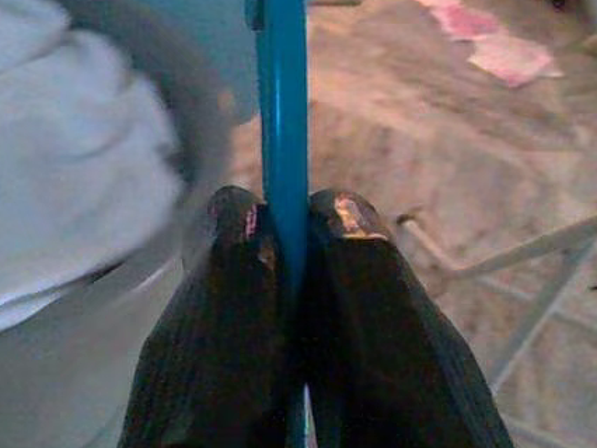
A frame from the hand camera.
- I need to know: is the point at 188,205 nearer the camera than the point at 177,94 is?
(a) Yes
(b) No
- (a) Yes
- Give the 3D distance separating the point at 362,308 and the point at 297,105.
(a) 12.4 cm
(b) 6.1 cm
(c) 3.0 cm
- (c) 3.0 cm
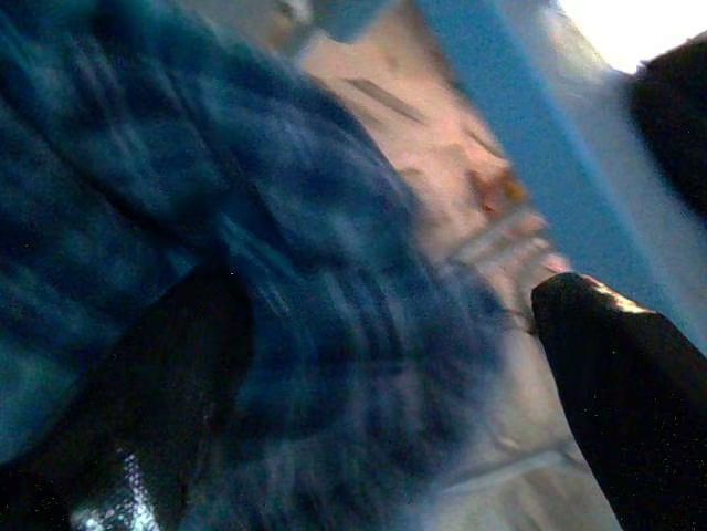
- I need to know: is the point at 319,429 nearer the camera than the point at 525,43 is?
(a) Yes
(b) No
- (a) Yes
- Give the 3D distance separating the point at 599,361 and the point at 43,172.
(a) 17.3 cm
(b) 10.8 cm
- (b) 10.8 cm
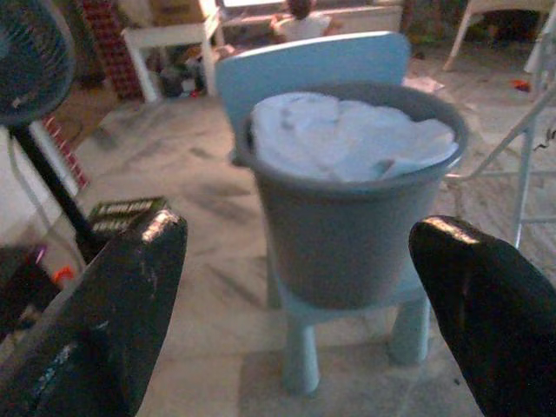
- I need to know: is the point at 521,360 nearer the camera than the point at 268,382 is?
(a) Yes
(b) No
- (a) Yes
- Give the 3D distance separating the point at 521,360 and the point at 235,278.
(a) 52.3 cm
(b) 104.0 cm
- (b) 104.0 cm
